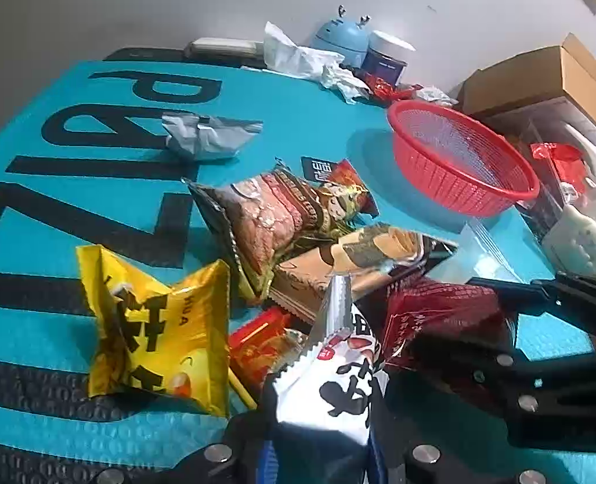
the spot at pixel (337, 383) depth ... 9 centimeters
nearest to cam (the spot at pixel (433, 83)|the spot at pixel (383, 85)) ... the spot at pixel (383, 85)
closest between the spot at pixel (72, 213) and the spot at pixel (354, 114) ... the spot at pixel (72, 213)
the spot at pixel (542, 144) depth (from camera) ... 43 centimeters
the spot at pixel (354, 114) / the spot at pixel (433, 83) distance ... 27 centimeters
the spot at pixel (66, 303) z distance from camera ... 17 centimeters
3D dist the spot at pixel (383, 85) to the spot at pixel (66, 303) ... 48 centimeters
